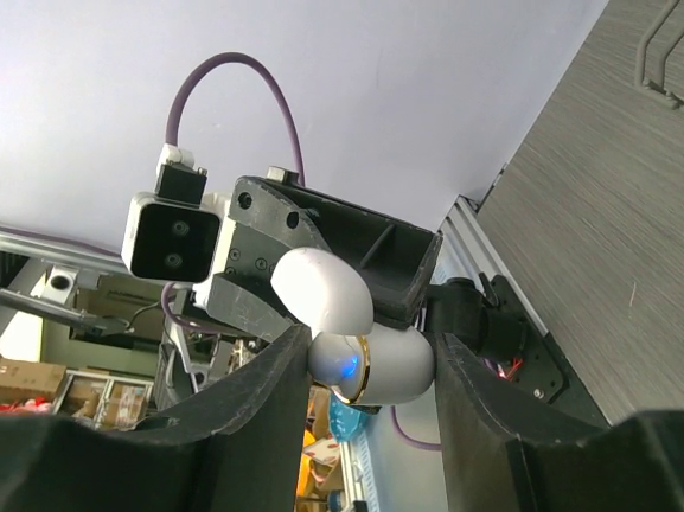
How far off are the gripper fingertips from the case @ [397, 364]? Round it.
Answer:
About 2 centimetres from the case @ [397, 364].
